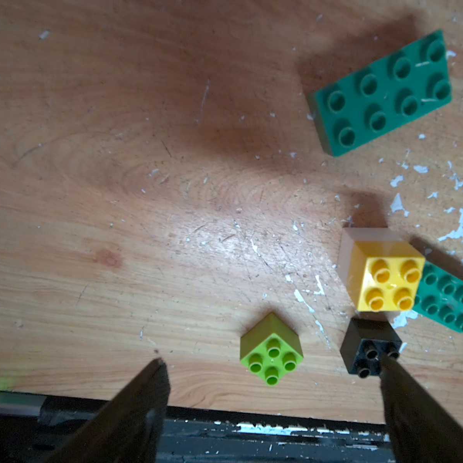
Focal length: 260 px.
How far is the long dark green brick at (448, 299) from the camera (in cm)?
17.0
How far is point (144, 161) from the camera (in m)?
0.14
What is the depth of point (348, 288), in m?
0.16
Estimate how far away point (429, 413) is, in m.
0.07
